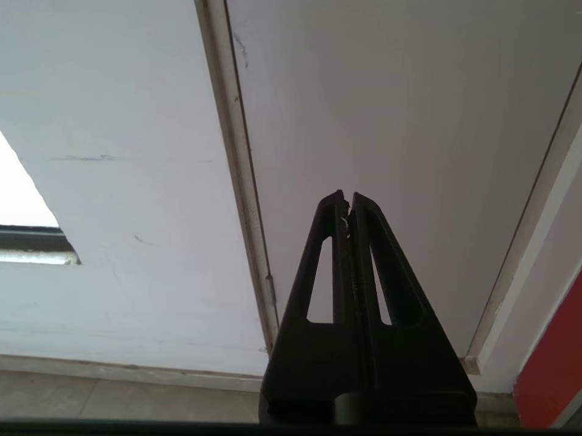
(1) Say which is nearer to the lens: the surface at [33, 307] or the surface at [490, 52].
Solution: Should be the surface at [490, 52].
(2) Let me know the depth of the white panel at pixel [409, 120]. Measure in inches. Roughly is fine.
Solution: Approximately 25 inches.
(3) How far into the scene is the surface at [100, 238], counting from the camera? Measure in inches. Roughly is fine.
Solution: I'd estimate 34 inches.
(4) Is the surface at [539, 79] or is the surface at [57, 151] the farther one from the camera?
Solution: Farther: the surface at [57, 151]
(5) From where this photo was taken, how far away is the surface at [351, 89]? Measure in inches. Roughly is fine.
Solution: I'd say 24 inches.
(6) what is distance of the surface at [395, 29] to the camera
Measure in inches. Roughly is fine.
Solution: About 21 inches.
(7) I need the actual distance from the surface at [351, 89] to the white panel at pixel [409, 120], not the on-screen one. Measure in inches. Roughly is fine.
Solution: Around 4 inches.
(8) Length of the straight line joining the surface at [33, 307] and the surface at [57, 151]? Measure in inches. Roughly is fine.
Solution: Roughly 23 inches in a straight line.
